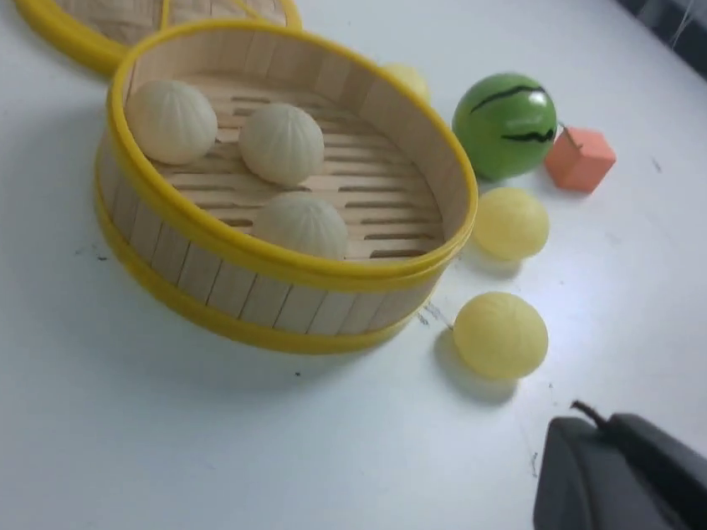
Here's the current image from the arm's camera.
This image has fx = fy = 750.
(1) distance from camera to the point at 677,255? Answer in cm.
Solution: Maybe 63.5 cm.
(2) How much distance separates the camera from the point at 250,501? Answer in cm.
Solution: 33.6 cm from the camera.
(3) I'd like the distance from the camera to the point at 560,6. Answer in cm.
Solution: 94.9 cm from the camera.
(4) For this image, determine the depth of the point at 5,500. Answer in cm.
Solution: Close to 29.3 cm.
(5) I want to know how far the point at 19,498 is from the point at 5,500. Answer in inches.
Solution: My estimate is 0.2 in.
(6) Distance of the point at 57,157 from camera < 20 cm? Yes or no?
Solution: no
